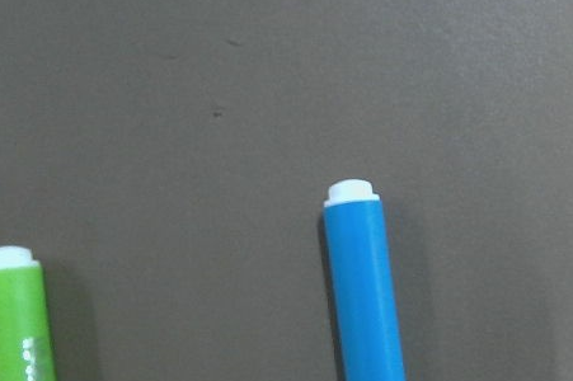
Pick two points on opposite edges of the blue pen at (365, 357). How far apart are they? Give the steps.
True size ≈ 1.5 cm
Edge pixels: (343, 361), (401, 353)
Size in the image = √((401 − 343)² + (361 − 353)²) = 59 px
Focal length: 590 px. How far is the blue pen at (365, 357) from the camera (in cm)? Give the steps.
Distance from the camera = focal length × true size ÷ size in the image = 590 × 1.5 ÷ 59 = 15.0 cm
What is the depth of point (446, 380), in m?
0.161
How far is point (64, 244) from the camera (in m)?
0.163
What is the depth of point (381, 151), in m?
0.165
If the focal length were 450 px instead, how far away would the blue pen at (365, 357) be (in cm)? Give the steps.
Distance from the camera = focal length × true size ÷ size in the image = 450 × 1.5 ÷ 59 = 11.4 cm
